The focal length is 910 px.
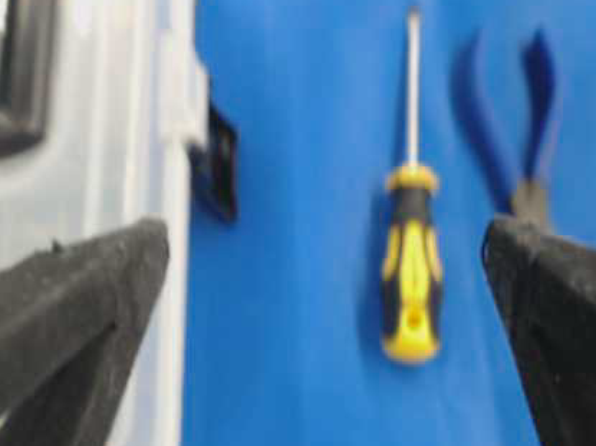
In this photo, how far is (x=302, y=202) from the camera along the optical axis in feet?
1.430

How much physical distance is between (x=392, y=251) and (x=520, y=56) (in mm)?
135

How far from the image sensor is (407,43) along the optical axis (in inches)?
18.57

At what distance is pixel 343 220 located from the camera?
432 millimetres

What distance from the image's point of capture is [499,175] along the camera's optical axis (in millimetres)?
441

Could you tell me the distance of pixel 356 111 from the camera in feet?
1.494

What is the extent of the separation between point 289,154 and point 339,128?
1.13 inches

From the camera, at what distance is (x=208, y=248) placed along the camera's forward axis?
0.426 meters

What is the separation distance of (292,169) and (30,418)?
315 millimetres

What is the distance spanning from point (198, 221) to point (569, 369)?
30.8 cm

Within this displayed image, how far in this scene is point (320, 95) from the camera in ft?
1.506

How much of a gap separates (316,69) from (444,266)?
0.122 meters

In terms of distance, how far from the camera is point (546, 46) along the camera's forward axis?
0.461m

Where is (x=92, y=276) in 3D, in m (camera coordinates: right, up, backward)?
(-0.029, -0.007, -0.129)

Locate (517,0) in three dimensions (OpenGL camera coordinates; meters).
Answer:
(0.117, 0.118, -0.480)

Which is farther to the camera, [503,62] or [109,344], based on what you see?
[503,62]

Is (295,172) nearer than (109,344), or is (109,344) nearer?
(109,344)

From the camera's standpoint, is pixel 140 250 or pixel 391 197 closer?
pixel 140 250

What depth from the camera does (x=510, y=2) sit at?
0.480 m

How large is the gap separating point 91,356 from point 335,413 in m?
0.267

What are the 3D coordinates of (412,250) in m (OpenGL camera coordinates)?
(0.051, -0.012, -0.404)
